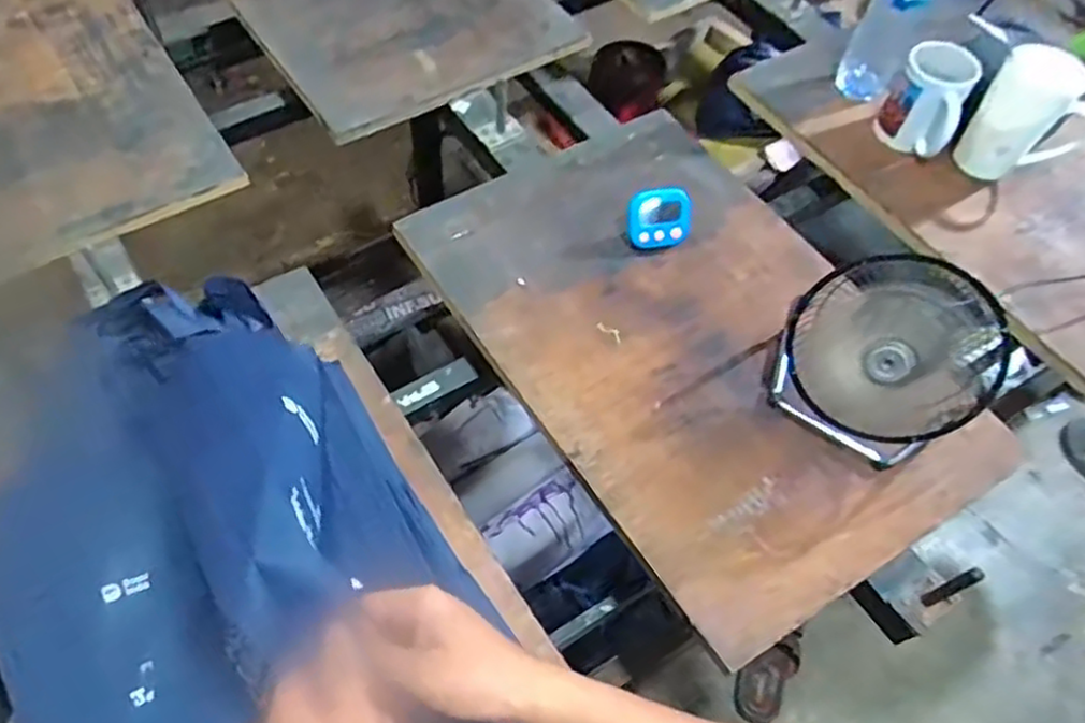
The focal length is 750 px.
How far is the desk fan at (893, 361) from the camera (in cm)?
66.7
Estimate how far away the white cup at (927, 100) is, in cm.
88.6
